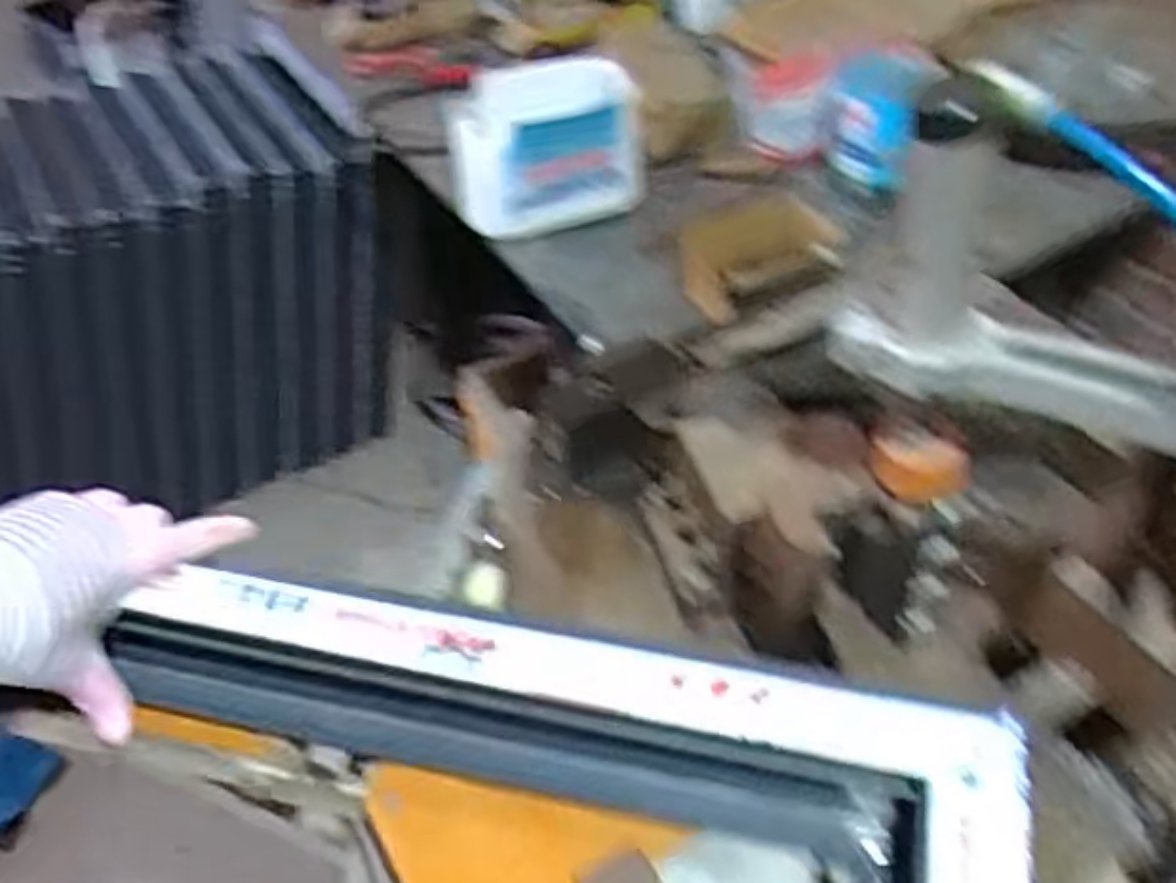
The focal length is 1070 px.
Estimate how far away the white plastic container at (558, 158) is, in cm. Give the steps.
Endpoints: (447, 144), (643, 144)
True size ≈ 22.6 cm
Apparent size = 643 - 447 = 196 px
Distance from the camera = focal length * true size / apparent size = 1070 * 22.6 / 196 = 123.4 cm
